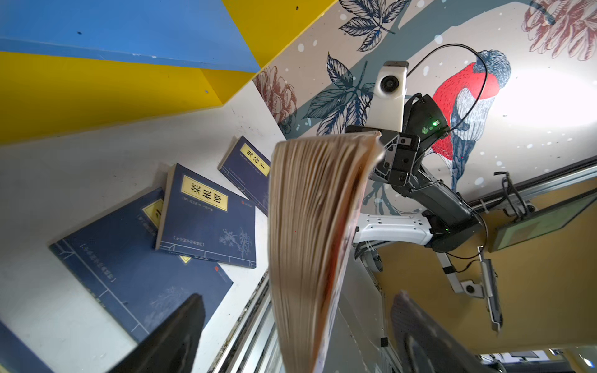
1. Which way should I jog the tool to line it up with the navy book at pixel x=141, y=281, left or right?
left
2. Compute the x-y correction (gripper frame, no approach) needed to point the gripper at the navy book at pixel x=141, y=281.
Move the gripper 185 mm left and 127 mm down.
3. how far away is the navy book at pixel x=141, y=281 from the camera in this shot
It's 253 mm away.
